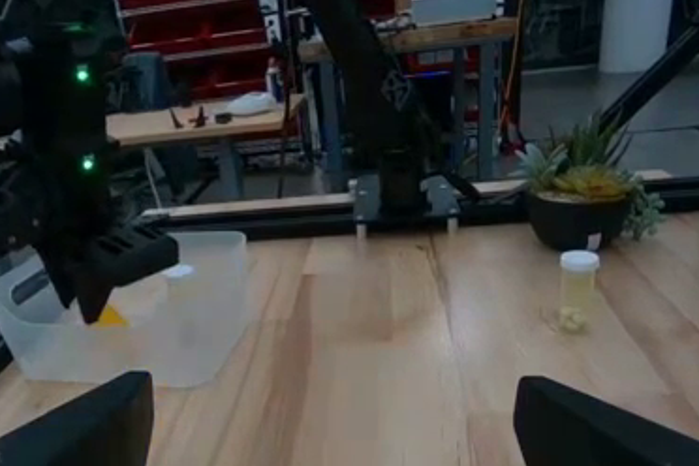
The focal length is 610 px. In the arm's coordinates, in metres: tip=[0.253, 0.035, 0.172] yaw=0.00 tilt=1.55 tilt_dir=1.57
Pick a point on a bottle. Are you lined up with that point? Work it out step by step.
Bottle: pixel (577, 262)
Where the gripper would land if it went straight down: below the picture
Gap right in the picture ≈ 0.192 m
Gap up in the picture ≈ 0.341 m
Picture right, in the arm's axes = (cos(yaw), sin(yaw)) = (cos(0.00), sin(0.00)) = (1.000, 0.000)
Picture up, in the arm's axes = (-sin(yaw), cos(yaw)) = (0.000, 1.000)
Move = gap right · picture right + gap up · picture up = 0.192 · (1.000, 0.000) + 0.341 · (0.000, 1.000) = (0.192, 0.341) m
Target = tip + move = (0.253, 0.035) + (0.192, 0.341) = (0.445, 0.376) m
Distance to move = √(0.192² + 0.341²) = 0.391 m
Lined up (within 0.02 m)? 0.391 ≥ 0.02, so no
